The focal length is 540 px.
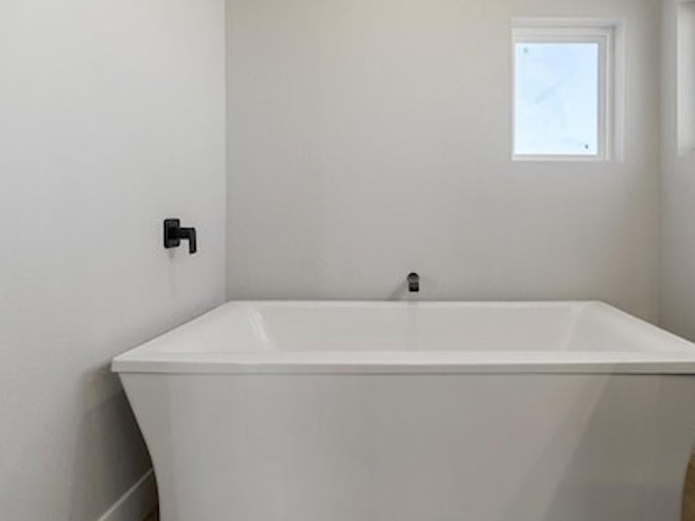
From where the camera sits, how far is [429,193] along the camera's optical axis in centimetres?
269

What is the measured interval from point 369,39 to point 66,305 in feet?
5.99

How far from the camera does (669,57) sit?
240 cm

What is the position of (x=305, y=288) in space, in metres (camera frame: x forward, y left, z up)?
(2.83, 0.20, -0.14)

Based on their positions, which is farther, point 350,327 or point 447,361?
point 350,327

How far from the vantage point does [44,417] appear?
5.21ft

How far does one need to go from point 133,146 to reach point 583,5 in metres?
2.18

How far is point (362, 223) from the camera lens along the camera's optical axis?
275 centimetres

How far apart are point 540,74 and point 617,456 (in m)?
1.94

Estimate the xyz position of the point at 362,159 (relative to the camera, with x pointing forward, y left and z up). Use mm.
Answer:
(2718, -84, 511)

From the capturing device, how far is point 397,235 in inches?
107

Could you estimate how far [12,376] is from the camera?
1463 mm

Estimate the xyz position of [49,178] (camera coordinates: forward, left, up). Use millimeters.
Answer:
(1564, 802, 228)

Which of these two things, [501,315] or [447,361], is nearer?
[447,361]

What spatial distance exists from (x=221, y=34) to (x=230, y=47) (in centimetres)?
7

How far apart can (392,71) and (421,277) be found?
1.05m

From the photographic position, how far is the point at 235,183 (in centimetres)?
282

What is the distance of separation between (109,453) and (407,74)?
2.03 m

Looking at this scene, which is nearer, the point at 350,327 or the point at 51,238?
the point at 51,238

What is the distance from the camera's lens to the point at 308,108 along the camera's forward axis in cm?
273

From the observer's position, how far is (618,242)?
260 centimetres
